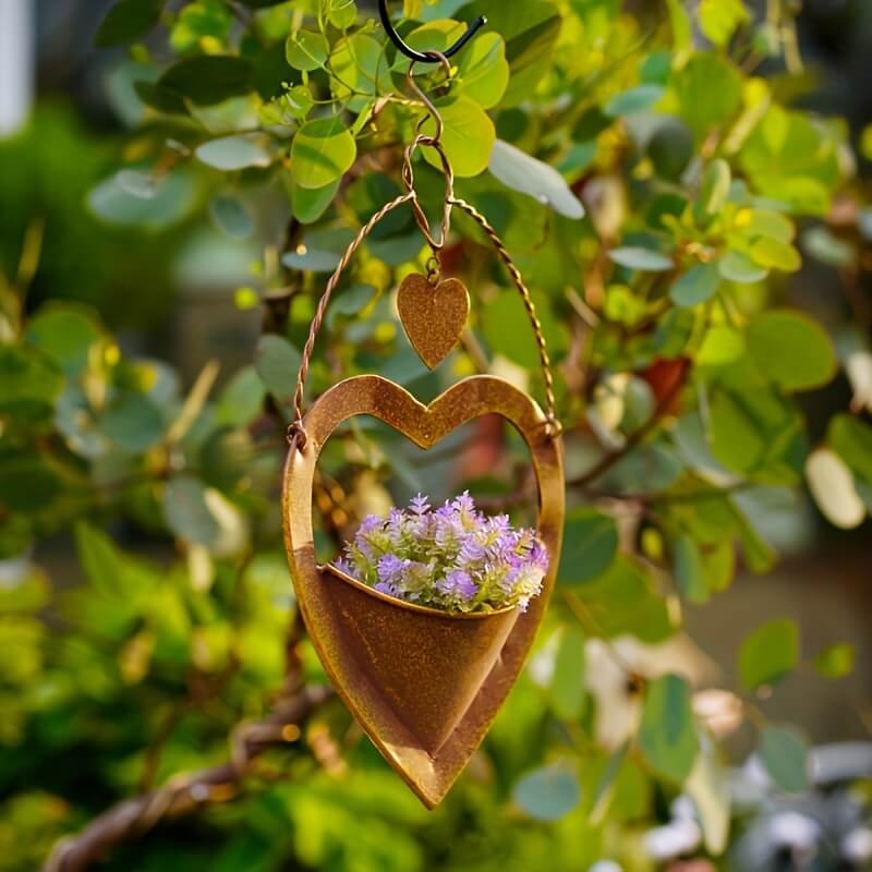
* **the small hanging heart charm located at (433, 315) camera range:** 39 inches.
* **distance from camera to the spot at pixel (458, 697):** 39 inches.
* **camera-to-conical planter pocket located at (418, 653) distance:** 38 inches.
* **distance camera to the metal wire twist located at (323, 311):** 37 inches.
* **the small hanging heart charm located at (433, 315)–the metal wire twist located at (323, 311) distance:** 3 inches.
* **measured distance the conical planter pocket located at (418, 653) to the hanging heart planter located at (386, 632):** 1 inch.
